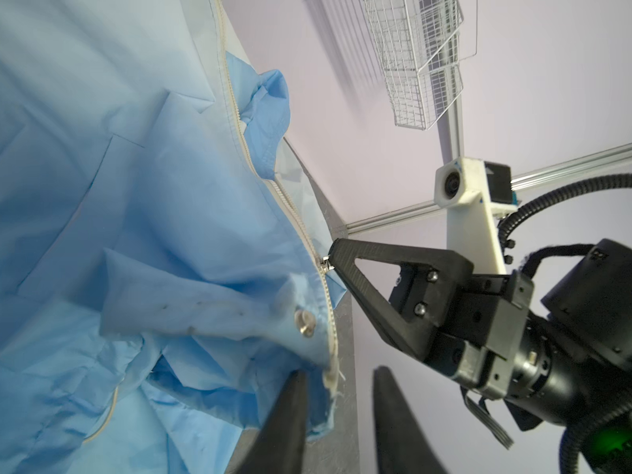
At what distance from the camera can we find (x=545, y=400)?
156 millimetres

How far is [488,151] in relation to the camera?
2.245 ft

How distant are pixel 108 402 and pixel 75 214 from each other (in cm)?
13.6

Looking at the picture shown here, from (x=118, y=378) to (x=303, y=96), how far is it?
0.57 metres

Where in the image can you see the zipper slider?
(326, 263)

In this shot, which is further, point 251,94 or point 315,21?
point 315,21

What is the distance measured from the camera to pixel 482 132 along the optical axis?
638mm

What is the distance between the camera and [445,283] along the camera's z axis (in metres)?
0.14

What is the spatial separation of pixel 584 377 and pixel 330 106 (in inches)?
23.88

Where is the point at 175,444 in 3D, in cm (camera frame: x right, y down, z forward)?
(-12.2, 17.1, 24.6)

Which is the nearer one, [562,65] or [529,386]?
[529,386]

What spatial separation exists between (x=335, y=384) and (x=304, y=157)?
0.70 metres

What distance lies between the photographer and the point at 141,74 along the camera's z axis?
247mm

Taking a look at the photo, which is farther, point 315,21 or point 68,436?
point 315,21

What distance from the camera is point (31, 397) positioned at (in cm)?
18.8

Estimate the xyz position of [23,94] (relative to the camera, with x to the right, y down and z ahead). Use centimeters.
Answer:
(-21.5, -9.8, 21.3)

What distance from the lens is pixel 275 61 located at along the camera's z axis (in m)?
0.55

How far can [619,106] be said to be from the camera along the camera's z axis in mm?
567
